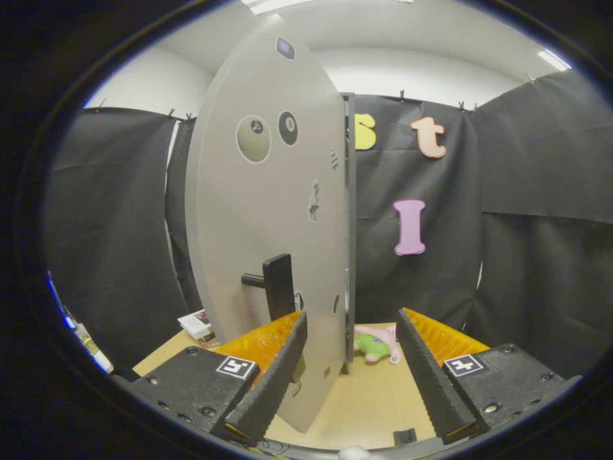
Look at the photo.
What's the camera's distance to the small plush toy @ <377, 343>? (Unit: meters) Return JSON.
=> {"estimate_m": 0.631}
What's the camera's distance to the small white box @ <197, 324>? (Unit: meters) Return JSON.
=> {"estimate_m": 0.679}
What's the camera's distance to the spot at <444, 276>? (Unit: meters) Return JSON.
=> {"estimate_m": 0.883}
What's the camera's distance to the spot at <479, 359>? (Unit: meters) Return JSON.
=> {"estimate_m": 0.050}
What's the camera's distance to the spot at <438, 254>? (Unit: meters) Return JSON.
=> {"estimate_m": 0.884}
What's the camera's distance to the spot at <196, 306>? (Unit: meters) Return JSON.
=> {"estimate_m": 1.045}
